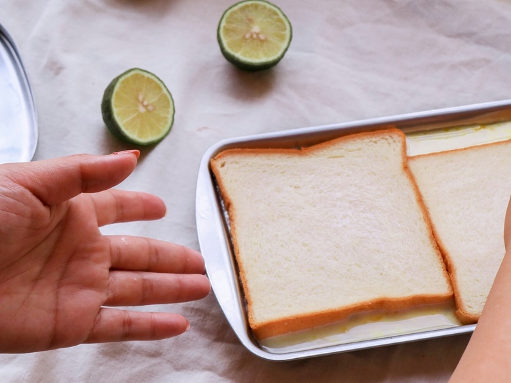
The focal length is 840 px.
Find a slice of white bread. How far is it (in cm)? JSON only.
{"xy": [329, 232], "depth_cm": 45.2}
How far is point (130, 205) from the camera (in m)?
0.438
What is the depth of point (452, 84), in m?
0.530
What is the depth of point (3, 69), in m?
0.499
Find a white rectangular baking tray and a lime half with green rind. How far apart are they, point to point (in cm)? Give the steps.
White rectangular baking tray: pixel (306, 138), depth ≈ 48.2 cm
Lime half with green rind: pixel (138, 107), depth ≈ 49.1 cm
Difference in the image plane ≈ 10.0 cm
Depth difference = 49.1 - 48.2 = 0.9 cm
Distance = √(difference in the image plane² + depth difference²) = √(10.0² + 0.9²) = 10.0 cm
